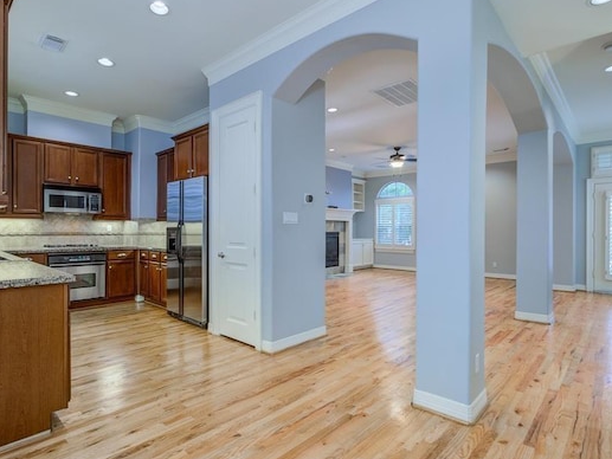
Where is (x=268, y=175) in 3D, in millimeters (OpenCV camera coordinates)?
(-377, -516, 3412)

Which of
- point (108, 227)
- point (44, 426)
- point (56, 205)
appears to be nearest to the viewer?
point (44, 426)

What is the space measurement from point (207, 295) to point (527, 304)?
4113 mm

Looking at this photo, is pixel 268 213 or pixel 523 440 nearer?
pixel 523 440

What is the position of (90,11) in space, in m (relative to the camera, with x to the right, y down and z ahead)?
(-1.83, -1.84, 2.90)

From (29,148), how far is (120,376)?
379 cm

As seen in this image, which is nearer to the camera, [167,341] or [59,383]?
[59,383]

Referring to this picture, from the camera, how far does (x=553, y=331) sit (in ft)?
14.4

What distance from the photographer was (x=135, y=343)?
3.51 m

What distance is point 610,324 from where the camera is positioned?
188 inches

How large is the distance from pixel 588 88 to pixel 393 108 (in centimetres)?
242

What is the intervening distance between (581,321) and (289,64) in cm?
491

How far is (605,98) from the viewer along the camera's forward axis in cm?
541

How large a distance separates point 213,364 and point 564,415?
99.8 inches

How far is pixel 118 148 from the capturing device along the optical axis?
19.6 ft

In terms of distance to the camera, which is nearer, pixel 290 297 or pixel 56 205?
pixel 290 297

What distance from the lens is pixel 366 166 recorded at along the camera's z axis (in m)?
10.1

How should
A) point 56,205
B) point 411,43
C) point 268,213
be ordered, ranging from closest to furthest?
point 411,43
point 268,213
point 56,205

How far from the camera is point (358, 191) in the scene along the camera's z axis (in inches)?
436

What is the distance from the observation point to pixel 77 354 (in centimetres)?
314

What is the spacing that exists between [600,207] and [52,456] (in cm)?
890

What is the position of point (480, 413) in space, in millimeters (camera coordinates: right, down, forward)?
(1104, 1182, 2350)

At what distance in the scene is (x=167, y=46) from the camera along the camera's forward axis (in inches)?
138
